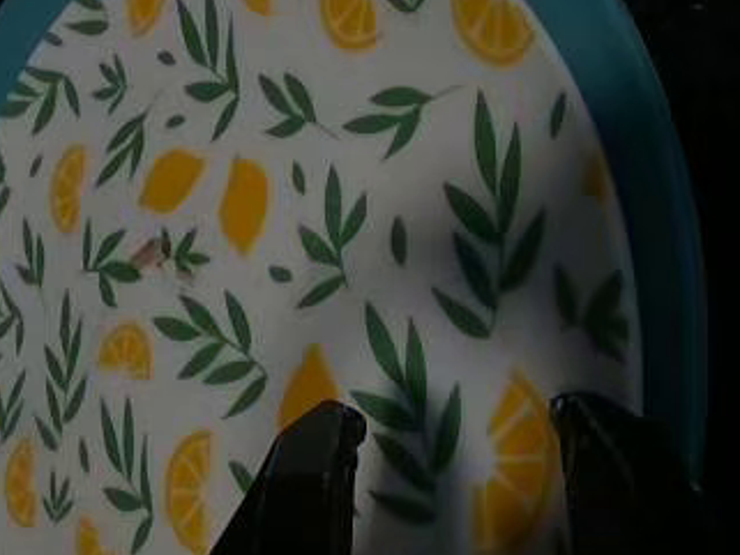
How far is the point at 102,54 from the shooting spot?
196 mm

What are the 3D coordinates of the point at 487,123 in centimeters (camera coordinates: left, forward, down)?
(-1.6, 13.1, -2.1)

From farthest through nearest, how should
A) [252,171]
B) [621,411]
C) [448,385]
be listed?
[252,171], [448,385], [621,411]

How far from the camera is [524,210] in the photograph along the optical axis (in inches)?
4.90

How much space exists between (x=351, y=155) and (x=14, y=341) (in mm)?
102

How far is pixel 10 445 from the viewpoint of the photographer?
0.674ft

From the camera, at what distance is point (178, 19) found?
181mm

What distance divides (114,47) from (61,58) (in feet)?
0.060

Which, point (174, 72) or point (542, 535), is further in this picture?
point (174, 72)

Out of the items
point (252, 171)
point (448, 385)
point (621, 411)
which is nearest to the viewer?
point (621, 411)

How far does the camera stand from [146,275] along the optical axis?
0.182 metres

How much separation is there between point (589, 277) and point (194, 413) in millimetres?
82

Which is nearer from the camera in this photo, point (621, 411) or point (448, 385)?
point (621, 411)

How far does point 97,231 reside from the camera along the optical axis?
193mm

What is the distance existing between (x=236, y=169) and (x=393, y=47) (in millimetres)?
39

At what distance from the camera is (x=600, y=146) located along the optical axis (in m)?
0.116

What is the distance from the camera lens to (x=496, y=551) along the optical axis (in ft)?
0.398

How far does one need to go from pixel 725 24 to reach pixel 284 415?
90 mm

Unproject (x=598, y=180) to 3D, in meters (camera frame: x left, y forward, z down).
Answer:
(-0.028, 0.116, -0.012)

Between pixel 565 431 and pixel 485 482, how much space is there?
0.020 meters

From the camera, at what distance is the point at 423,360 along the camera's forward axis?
136mm

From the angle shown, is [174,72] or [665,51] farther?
[174,72]

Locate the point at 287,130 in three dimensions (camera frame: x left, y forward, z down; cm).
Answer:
(1.4, 16.1, -2.5)
